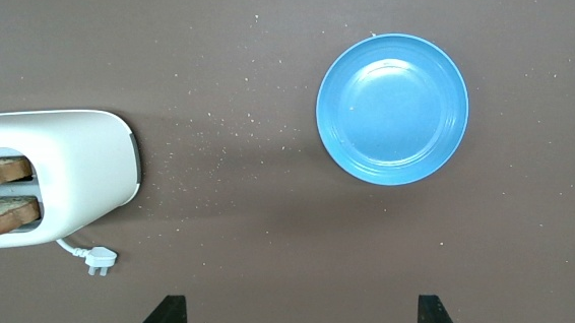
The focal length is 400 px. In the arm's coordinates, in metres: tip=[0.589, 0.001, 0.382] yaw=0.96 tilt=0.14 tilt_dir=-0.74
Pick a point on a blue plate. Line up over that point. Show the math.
Blue plate: at (391, 105)
Where the gripper would land: (325, 139)
Gap right in the picture ≈ 0.090 m
Gap up in the picture ≈ 0.041 m
Picture right, in the arm's axes = (cos(yaw), sin(yaw)) = (cos(0.96), sin(0.96)) = (0.574, 0.819)
Picture up, in the arm's axes = (-sin(yaw), cos(yaw)) = (-0.819, 0.574)
Move = gap right · picture right + gap up · picture up = 0.090 · (0.574, 0.819) + 0.041 · (-0.819, 0.574) = (0.018, 0.097) m
New position = tip + move = (0.589, 0.001) + (0.018, 0.097) = (0.607, 0.098) m
Length of the move = √(0.018² + 0.097²) = 0.099 m
Lined up already (within 0.02 m)? 0.099 ≥ 0.02, so no
